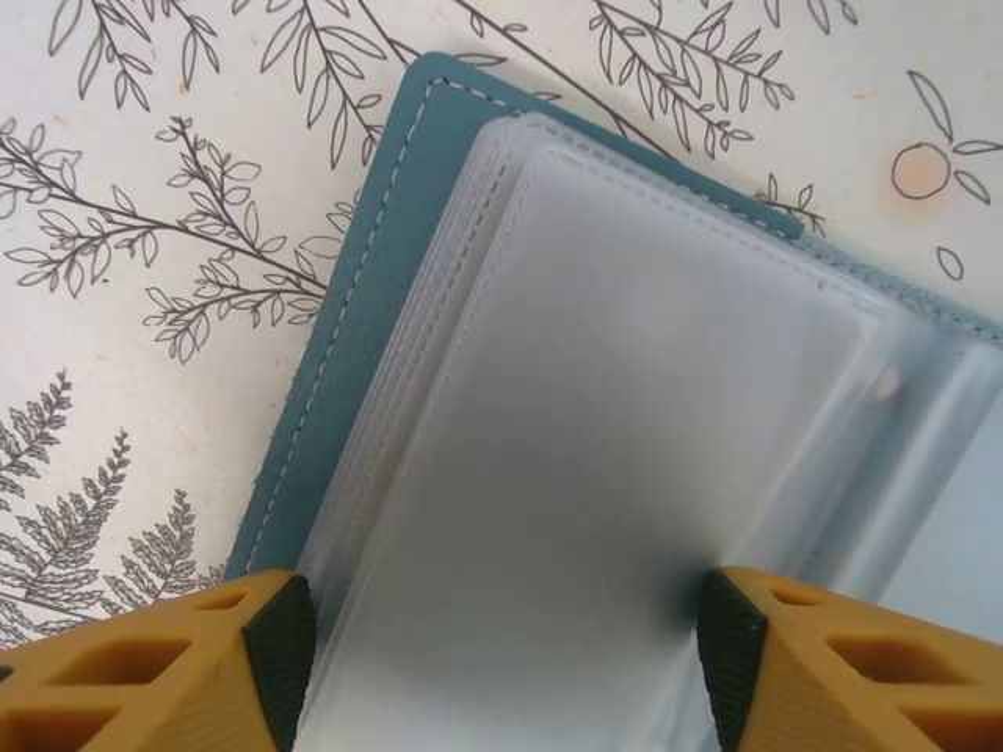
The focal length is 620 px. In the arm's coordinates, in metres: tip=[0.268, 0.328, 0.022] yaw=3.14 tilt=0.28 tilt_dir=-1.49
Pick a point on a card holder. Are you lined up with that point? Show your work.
Card holder: pixel (353, 328)
Where the gripper would land: (507, 591)
Error right in the picture ≈ -0.022 m
Error up in the picture ≈ 0.040 m
Picture right, in the arm's axes = (cos(yaw), sin(yaw)) = (cos(3.14), sin(3.14)) = (-1.000, 0.002)
Picture up, in the arm's axes = (-sin(yaw), cos(yaw)) = (-0.002, -1.000)
Move = error right · picture right + error up · picture up = -0.022 · (-1.000, 0.002) + 0.040 · (-0.002, -1.000) = (0.022, -0.040) m
New position = tip + move = (0.268, 0.328) + (0.022, -0.040) = (0.290, 0.288) m
Length of the move = √(0.022² + (-0.040)²) = 0.046 m
Lined up (within 0.02 m)? 0.046 ≥ 0.02, so no
